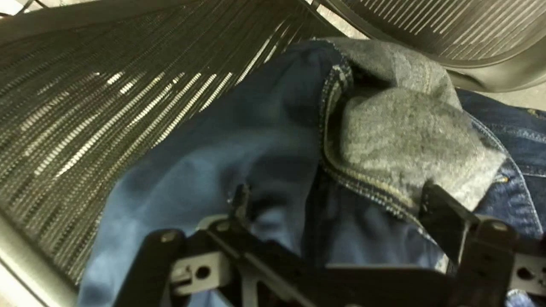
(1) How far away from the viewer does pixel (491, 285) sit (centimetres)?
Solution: 7.9 centimetres.
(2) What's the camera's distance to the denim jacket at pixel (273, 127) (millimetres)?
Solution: 170 millimetres.
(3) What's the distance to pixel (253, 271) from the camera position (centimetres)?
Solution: 9.1 centimetres.
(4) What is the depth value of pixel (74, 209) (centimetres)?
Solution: 17.5 centimetres.
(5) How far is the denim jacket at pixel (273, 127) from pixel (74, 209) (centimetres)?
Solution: 12.0 centimetres.
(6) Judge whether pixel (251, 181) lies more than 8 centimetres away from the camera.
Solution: Yep.
